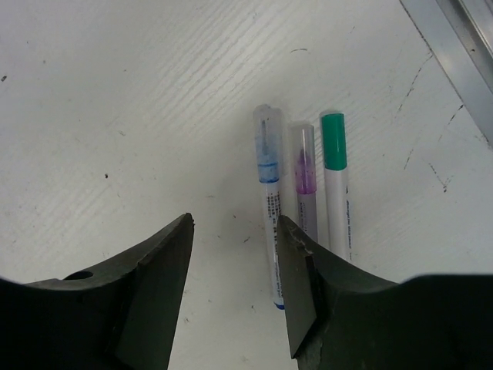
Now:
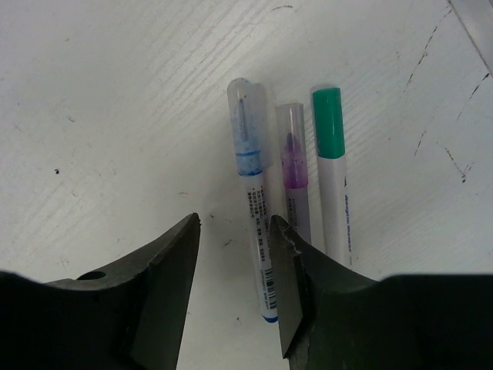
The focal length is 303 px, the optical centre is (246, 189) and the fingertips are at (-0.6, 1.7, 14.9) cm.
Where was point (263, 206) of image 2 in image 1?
[278, 208]
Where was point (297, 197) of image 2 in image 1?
[307, 201]
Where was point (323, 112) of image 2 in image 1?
[329, 133]
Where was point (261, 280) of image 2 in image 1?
[275, 272]
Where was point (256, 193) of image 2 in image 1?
[273, 197]
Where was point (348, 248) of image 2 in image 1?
[349, 245]
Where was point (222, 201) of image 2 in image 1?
[243, 203]
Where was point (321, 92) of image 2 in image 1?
[328, 116]
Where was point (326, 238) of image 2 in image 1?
[331, 237]
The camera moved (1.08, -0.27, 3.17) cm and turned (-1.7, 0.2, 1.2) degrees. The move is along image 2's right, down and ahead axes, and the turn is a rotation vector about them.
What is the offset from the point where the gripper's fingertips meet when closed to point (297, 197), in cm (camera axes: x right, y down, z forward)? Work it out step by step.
Same point in image 1: (307, 201)
Lens distortion: small
With the camera's turn undone = (307, 201) rotated by (1.7, -0.2, -1.2) degrees = (306, 191)
Disparity in x = 306 - 297 = 9 px, too small to triangulate
Depth by eye ≈ 14.9 cm
Right of the camera = (x - centre x) · depth / focal length = (297 - 246) · 14.9 / 303 = 2.5 cm
Down from the camera = (y - centre y) · depth / focal length = (197 - 189) · 14.9 / 303 = 0.4 cm
From the fingertips = (right, down, depth) - fingertips = (2.5, 0.4, 14.9) - (-0.6, 1.7, 14.9) = (3.1, -1.3, 0.0) cm
Between the fingers? maybe
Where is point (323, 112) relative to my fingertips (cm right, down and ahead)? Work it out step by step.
Same point in image 1: (329, 133)
Lens distortion: small
With the camera's turn undone = (329, 133) rotated by (1.7, -0.2, -1.2) degrees = (327, 122)
Disparity in y = 122 - 112 = 10 px
Pixels from centre = 122 - 189 = -67 px
Depth = (focal length · move down - pixels from centre · move ahead) / disparity = (303 · (-0.27) - (-67) · 3.17) / 10 = (-81.81 - (-212.39)) / 10 = 130.58 / 10 = 13.1 cm
Right of the camera = (x - centre x) · depth / focal length = (323 - 246) · 13.1 / 303 = 3.3 cm
Down from the camera = (y - centre y) · depth / focal length = (112 - 189) · 13.1 / 303 = -3.3 cm
From the fingertips = (right, down, depth) - fingertips = (3.3, -3.3, 13.1) - (-0.6, 1.7, 14.9) = (3.9, -5.0, -1.8) cm
Between the fingers? no
